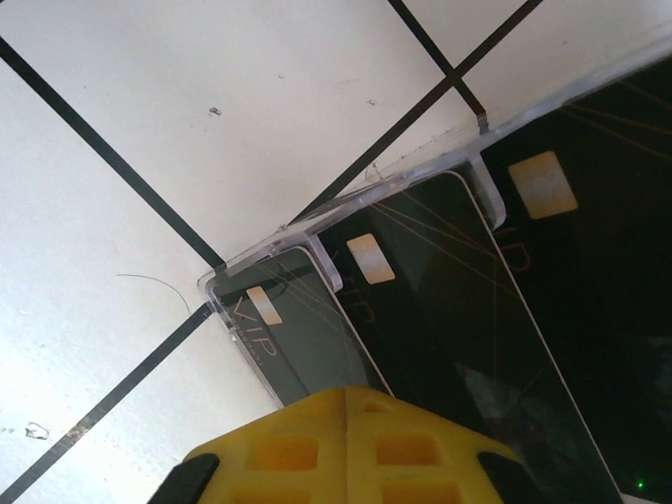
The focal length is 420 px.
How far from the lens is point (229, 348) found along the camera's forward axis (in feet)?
0.42

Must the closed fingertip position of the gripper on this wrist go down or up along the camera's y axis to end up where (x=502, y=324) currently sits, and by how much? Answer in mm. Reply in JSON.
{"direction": "up", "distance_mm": 22}

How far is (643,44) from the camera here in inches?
6.17

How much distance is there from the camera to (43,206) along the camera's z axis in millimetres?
115

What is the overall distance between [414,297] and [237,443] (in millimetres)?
42

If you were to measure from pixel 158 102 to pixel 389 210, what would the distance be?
0.276ft

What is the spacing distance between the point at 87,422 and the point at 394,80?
0.467ft

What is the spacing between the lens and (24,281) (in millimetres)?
115

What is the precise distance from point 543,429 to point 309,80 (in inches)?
4.47

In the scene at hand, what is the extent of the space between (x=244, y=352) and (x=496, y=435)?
0.251 ft

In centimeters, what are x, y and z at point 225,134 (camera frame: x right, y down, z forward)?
(-3.3, -3.7, 12.5)

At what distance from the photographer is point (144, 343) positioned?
0.406 feet

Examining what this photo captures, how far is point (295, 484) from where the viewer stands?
0.06 metres

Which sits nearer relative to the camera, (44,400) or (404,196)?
(404,196)

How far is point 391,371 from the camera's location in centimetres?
9.8

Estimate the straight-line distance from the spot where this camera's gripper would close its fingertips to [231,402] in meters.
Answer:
0.05

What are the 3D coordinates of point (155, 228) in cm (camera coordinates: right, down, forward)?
(-5.3, -0.8, 12.3)

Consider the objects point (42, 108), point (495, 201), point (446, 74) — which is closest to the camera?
point (495, 201)

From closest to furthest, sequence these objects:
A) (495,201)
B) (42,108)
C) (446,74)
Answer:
(495,201)
(42,108)
(446,74)

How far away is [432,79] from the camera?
13.9 cm

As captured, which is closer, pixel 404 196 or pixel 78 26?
pixel 404 196

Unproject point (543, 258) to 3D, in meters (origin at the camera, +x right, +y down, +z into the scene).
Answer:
(0.037, 0.000, 0.074)

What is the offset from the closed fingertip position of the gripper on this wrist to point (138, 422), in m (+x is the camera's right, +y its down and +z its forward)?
(-0.062, 0.016, 0.031)

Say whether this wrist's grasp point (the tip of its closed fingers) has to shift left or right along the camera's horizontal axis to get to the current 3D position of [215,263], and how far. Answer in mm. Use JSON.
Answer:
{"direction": "left", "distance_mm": 39}

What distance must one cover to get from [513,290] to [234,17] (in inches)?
4.42

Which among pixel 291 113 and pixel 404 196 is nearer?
pixel 404 196

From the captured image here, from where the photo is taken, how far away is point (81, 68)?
0.379 feet
